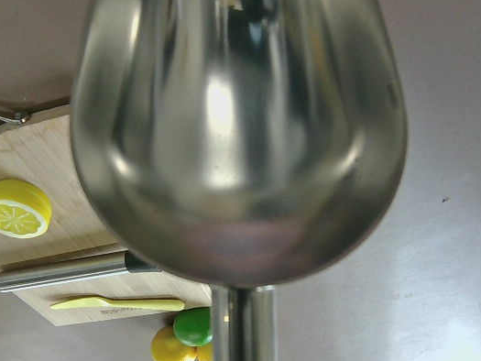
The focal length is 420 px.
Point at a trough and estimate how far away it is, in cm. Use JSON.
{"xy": [237, 128], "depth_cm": 12.2}
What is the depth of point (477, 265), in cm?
50.2
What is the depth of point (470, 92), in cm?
32.4
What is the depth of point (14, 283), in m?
0.478
